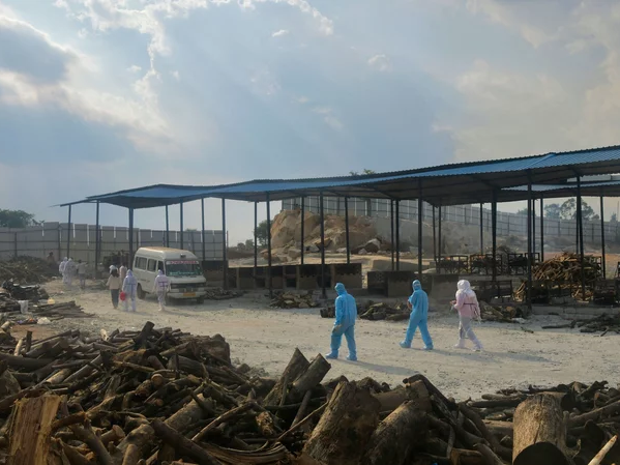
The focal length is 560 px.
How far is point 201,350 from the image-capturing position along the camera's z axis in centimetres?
836

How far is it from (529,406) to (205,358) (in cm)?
485

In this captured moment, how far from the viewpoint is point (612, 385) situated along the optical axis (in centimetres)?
879

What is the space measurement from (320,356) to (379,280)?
59.1 feet

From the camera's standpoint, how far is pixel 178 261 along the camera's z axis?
23.0 meters

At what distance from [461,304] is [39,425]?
10.3 meters

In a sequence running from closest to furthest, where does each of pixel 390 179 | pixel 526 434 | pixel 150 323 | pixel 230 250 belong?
pixel 526 434, pixel 150 323, pixel 390 179, pixel 230 250

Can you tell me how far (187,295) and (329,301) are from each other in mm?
5694

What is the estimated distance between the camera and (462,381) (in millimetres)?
9403

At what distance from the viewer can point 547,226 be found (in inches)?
2206

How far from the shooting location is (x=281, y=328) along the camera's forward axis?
16.2 metres

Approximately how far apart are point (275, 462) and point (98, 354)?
408cm

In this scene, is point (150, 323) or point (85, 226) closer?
point (150, 323)

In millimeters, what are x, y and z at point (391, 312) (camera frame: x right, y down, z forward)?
(2710, 2638, 18392)

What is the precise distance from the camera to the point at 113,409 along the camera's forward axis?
6027mm

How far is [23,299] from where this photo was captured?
20.8m

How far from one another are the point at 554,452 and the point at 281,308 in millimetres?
17994

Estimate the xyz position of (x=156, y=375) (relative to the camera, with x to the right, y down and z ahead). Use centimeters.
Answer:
(-173, 162, 643)

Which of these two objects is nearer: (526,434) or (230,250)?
(526,434)

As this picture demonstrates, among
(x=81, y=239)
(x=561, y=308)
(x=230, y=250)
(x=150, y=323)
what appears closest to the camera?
(x=150, y=323)

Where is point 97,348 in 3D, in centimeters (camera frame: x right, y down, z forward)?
(-308, 169, 830)

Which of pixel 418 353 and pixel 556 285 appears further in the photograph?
pixel 556 285

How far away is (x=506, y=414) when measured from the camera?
6664 millimetres
